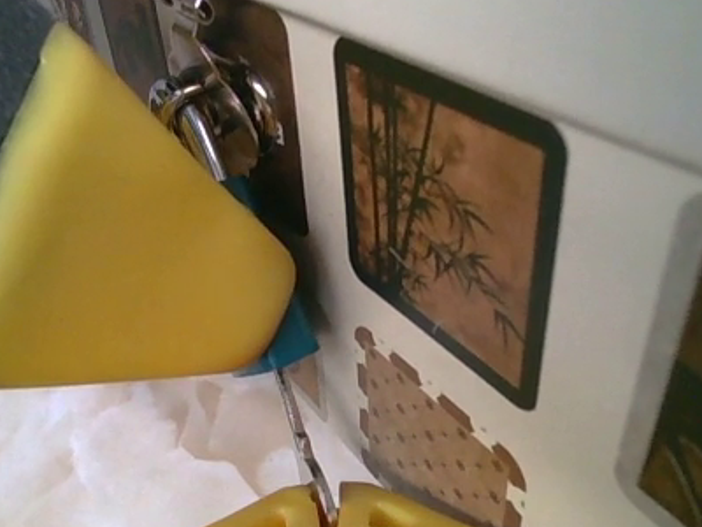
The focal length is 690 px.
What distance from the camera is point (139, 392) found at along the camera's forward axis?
205mm

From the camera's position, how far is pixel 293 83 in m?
0.074

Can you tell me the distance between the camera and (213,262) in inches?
3.00

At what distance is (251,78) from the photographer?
8.1 centimetres

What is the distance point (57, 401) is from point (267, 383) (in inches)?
2.90

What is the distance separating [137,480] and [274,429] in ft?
0.134

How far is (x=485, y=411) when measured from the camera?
7.1 cm

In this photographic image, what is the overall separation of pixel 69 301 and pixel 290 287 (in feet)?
0.096

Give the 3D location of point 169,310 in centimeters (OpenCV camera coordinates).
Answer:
(-1.9, 0.5, 7.3)

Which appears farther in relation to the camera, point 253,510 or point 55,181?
point 253,510

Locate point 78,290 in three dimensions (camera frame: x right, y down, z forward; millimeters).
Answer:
(-26, 3, 65)

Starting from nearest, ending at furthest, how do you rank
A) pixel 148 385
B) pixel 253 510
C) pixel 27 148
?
pixel 27 148 → pixel 253 510 → pixel 148 385

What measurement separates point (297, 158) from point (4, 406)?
0.602 feet

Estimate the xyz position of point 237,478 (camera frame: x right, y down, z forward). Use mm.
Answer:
(-29, 55, 175)

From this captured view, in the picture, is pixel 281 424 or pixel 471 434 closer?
pixel 471 434

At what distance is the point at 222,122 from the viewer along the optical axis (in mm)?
88

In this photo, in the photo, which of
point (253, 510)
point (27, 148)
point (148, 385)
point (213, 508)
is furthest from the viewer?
point (148, 385)

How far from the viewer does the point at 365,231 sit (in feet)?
0.250

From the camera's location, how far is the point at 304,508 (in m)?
0.082

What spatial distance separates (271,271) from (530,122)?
1.71 inches

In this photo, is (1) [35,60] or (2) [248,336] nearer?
(1) [35,60]

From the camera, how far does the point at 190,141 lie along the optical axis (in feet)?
0.291

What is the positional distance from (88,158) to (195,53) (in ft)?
0.100
